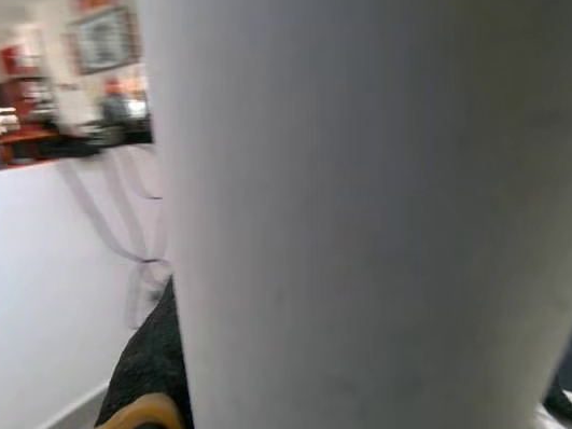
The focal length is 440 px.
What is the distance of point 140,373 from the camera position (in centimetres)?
6.7

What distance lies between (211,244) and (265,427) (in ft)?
0.09

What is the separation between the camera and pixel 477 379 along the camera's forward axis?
0.06 m

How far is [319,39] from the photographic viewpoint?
0.04 metres

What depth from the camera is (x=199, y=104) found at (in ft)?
0.17

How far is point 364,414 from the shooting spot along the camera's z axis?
0.194 ft

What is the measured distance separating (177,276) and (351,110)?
3.7cm

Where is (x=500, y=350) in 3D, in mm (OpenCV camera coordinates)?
(27, 17, 57)

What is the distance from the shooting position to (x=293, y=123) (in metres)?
0.05

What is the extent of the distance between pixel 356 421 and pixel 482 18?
0.05 m

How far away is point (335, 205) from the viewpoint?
0.05 m

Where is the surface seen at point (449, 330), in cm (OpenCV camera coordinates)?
(2.0, 1.4, 5.4)

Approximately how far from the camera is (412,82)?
0.145 ft

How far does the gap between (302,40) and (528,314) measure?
0.142 feet

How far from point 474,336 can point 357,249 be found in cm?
1.9

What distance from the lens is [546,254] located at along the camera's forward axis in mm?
53

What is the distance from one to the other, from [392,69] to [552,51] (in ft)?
0.05

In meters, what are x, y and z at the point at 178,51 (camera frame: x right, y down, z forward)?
(-0.013, -0.020, 0.052)
